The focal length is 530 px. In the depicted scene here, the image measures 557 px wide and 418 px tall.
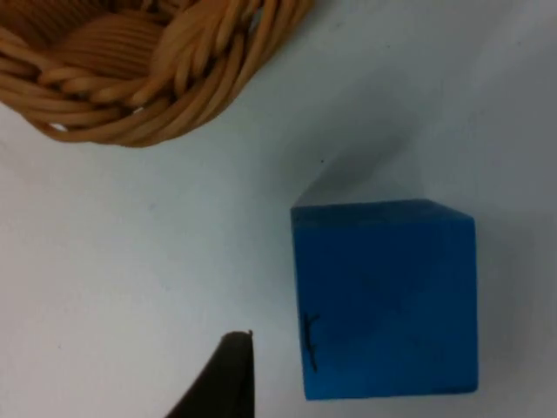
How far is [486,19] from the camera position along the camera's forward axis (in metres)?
0.18

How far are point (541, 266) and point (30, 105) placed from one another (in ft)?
0.57

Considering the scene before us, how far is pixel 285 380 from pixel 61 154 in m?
0.12

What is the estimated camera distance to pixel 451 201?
19.3 centimetres

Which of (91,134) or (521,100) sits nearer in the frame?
(91,134)

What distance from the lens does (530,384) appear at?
20.2cm

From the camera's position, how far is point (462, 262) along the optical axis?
146mm

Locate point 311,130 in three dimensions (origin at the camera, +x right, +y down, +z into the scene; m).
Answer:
(0.012, -0.034, 0.189)

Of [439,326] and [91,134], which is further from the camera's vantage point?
[439,326]

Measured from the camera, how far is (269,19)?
0.12 meters

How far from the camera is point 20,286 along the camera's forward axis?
0.647 feet

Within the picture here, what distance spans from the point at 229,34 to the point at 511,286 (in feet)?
0.46

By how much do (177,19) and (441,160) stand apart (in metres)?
0.10

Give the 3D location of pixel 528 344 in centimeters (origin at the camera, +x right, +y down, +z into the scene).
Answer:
(9.4, 4.5, 20.0)

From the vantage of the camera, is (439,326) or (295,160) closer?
(439,326)

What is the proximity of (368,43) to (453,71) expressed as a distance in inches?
1.23

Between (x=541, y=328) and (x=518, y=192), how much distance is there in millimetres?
52

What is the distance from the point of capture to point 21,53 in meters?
0.12

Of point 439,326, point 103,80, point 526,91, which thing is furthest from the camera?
point 526,91

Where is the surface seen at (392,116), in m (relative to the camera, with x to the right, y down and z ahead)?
(0.041, -0.038, 0.188)

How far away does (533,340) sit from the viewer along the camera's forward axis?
0.20 meters

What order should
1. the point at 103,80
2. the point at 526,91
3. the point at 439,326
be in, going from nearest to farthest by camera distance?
the point at 103,80, the point at 439,326, the point at 526,91

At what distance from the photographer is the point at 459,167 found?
19.1cm
